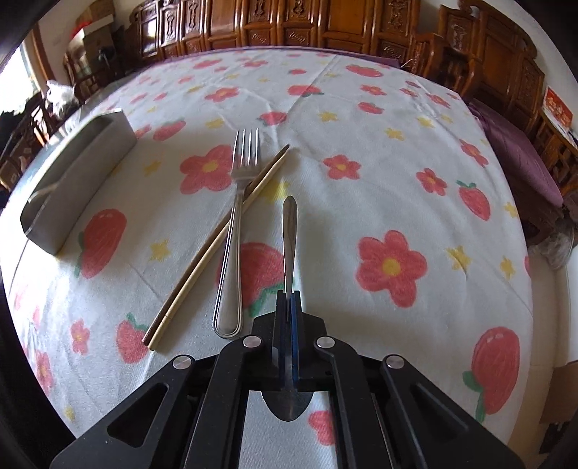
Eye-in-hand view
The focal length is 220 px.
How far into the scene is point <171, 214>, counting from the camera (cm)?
17.2
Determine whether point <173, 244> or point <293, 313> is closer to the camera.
point <293, 313>
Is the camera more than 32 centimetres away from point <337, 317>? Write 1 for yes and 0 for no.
0
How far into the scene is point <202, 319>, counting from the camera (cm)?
13.1
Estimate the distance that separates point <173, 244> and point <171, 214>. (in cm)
3.2
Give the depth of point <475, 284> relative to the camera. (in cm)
13.2
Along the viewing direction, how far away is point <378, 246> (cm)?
15.1
